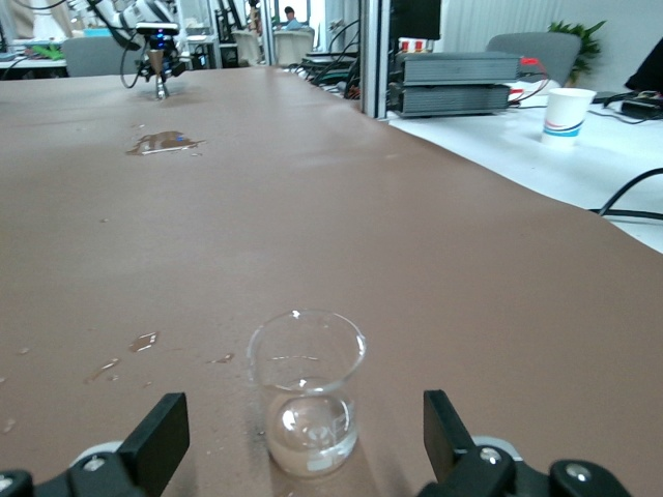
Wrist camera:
The Euclidean distance from the spot at x=472, y=312 to the cup at x=306, y=406 measures 14.0 centimeters.
The Euclidean distance from the spot at x=444, y=237 to the spot at x=254, y=89 measures 99.0 centimeters.
The Euclidean distance from the spot at x=99, y=286 to the spot at x=575, y=346 measures 34.8 centimeters.
The Euclidean distance from the spot at x=576, y=45 to the spot at x=593, y=246 measures 179.0 centimeters.
The camera sees the cup at x=306, y=406 at a depth of 21.0 centimeters.
Between the spot at x=99, y=286 and the spot at x=444, y=237, the greater distance from the camera belongs to the spot at x=444, y=237.
The scene depth at the spot at x=254, y=89 is 118.5 centimeters.
In camera coordinates, the spot at x=593, y=246 has a depth of 35.6 centimeters.
